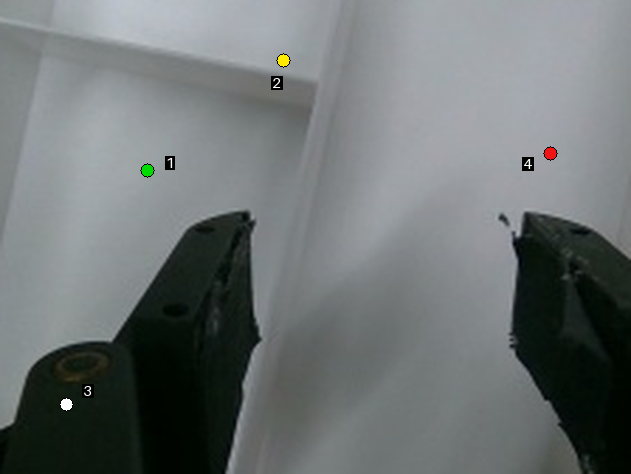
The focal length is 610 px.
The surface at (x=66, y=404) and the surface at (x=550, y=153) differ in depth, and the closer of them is the surface at (x=66, y=404).
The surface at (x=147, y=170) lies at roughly 15.5 centimetres from the camera.
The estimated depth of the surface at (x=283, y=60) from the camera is 15.3 centimetres.
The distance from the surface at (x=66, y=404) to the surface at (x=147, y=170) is 9.8 centimetres.
